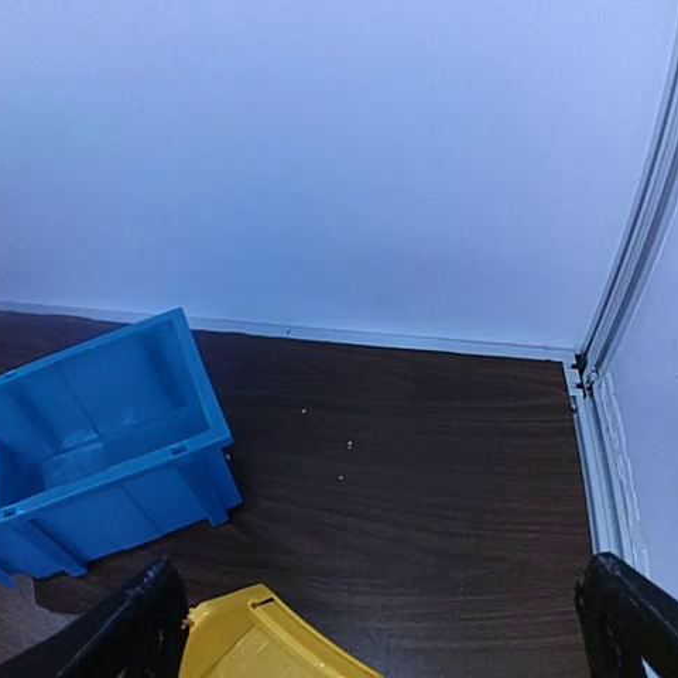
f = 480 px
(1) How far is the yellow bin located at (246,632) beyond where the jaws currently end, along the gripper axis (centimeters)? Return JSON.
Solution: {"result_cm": 11.6}
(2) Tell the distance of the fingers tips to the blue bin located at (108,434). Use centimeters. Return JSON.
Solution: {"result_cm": 41.5}
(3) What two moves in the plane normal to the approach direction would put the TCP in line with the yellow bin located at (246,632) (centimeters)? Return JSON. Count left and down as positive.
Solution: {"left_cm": 9.5, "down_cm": 22.0}
